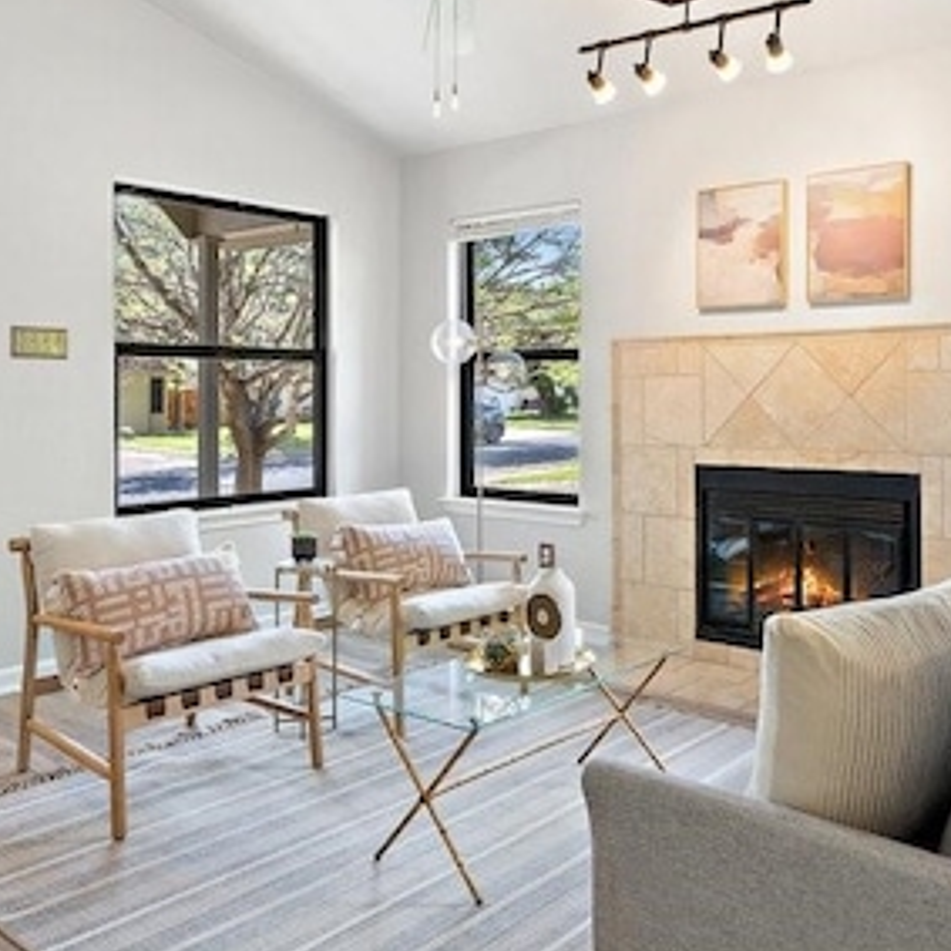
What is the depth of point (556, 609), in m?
3.010
